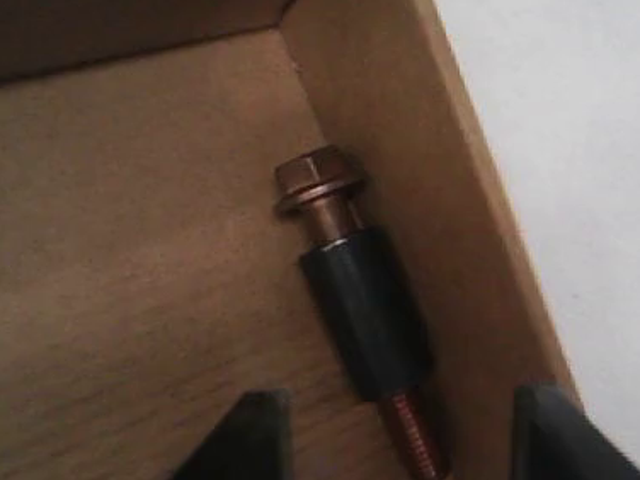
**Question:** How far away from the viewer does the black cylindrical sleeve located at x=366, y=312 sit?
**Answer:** Roughly 172 mm from the viewpoint.

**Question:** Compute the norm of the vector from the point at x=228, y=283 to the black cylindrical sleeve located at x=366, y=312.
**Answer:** My estimate is 29 mm.

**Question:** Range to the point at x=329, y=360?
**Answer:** Its depth is about 182 mm.

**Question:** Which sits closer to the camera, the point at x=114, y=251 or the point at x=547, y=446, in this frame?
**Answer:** It looks like the point at x=547, y=446 is nearer.

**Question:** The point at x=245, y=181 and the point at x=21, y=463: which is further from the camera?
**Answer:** The farther one is the point at x=245, y=181.

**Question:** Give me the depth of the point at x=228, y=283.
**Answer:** I'd estimate 176 mm.

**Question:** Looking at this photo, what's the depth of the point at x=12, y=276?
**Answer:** The camera is 161 mm from the point at x=12, y=276.

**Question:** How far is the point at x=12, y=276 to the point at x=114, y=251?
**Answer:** It comes to 19 mm.

